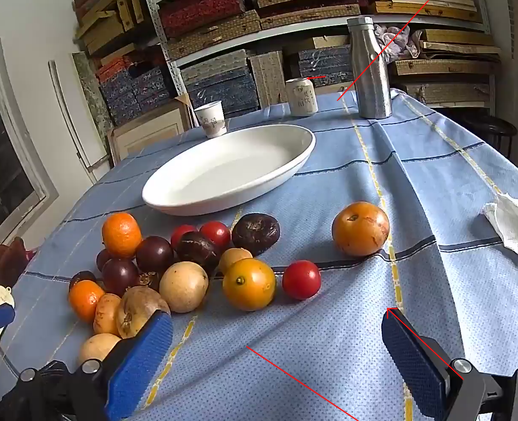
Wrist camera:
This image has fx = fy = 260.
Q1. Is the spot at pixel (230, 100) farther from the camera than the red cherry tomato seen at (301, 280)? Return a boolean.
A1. true

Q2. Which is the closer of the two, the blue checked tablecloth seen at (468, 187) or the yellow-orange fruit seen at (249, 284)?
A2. the yellow-orange fruit

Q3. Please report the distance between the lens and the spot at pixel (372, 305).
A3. 14.8 cm

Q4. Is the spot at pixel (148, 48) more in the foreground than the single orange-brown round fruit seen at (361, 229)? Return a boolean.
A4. false

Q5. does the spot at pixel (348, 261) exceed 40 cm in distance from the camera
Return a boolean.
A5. false

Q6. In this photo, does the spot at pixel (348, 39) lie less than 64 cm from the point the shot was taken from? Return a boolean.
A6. false

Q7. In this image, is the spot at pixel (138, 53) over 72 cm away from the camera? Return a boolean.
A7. true

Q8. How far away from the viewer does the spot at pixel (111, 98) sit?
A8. 151.3 cm

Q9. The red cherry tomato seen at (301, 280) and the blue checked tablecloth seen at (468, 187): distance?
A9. 21.4 cm

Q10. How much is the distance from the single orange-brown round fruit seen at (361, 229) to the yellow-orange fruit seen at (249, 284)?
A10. 8.5 cm

